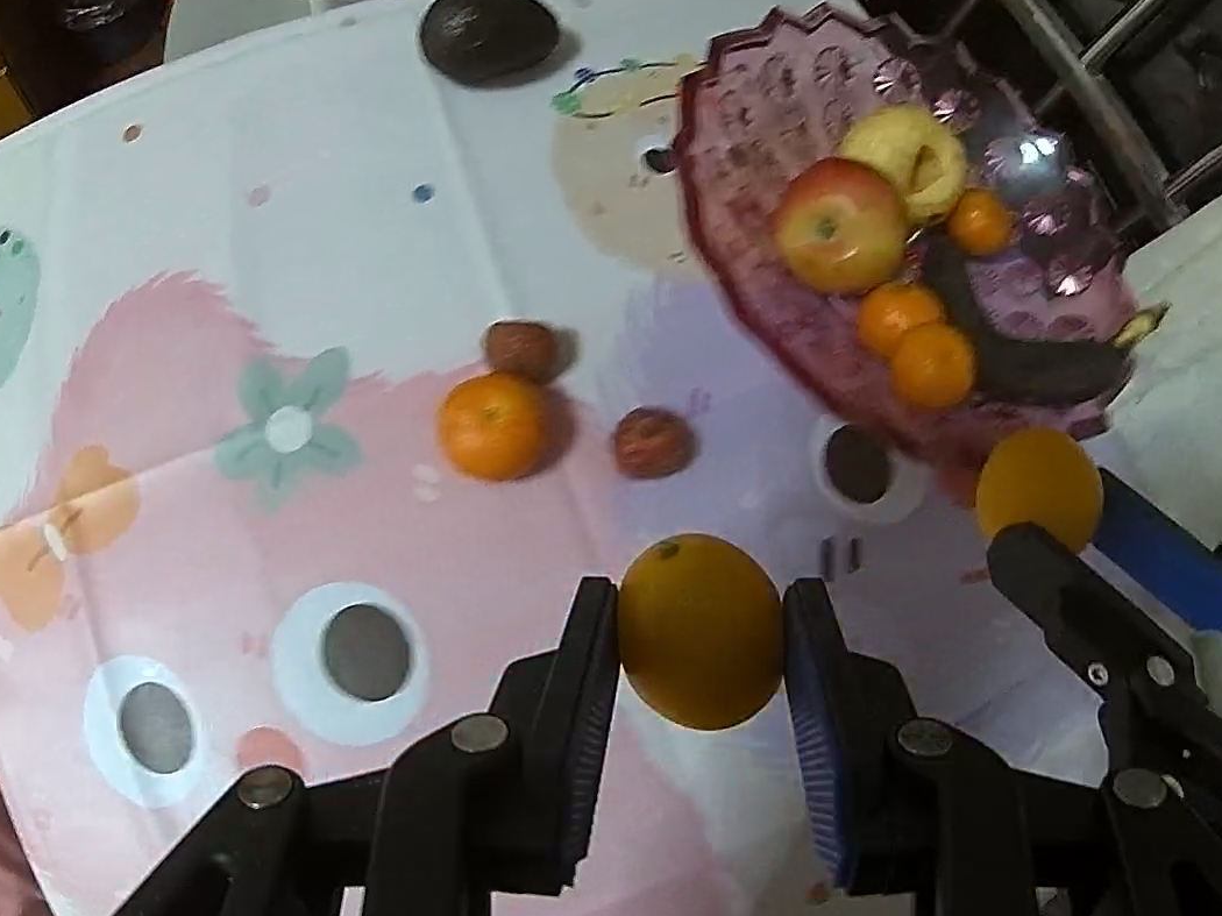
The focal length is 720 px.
Q: Which side of the red apple, left or right as the camera sees it, would you poke so that it slides closer to the orange at [490, 423]?
A: right
Q: Scrolling through this picture from its lower end, which of the orange at [490, 423] or the red apple do you come across first?
A: the orange
Q: To push the orange at [490, 423] closer to the red apple, which way in the camera image should the gripper shove it, right or left?
A: right
Q: Hit the cartoon-print cloth at [218, 291] sideways toward the nearest side edge of the frame. Which way is that, left or right?
A: left
